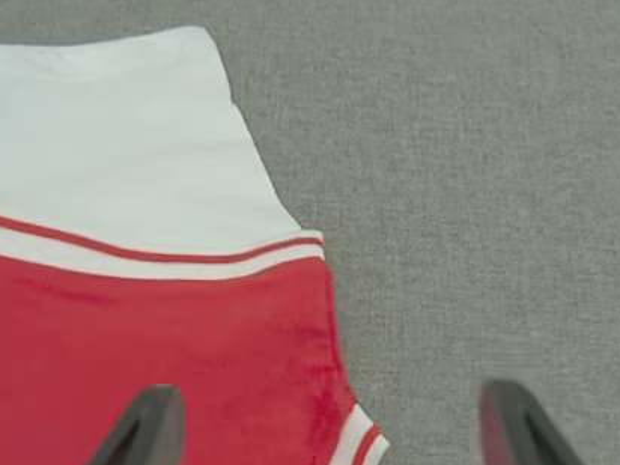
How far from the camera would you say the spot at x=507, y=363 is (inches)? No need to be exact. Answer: Its depth is about 10 in.
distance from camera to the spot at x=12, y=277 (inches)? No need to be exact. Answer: 9 in, roughly.
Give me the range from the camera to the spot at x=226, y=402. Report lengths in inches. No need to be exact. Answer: Looks like 9 in.
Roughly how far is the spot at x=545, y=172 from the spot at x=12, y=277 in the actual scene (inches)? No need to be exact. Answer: Somewhere around 8 in.
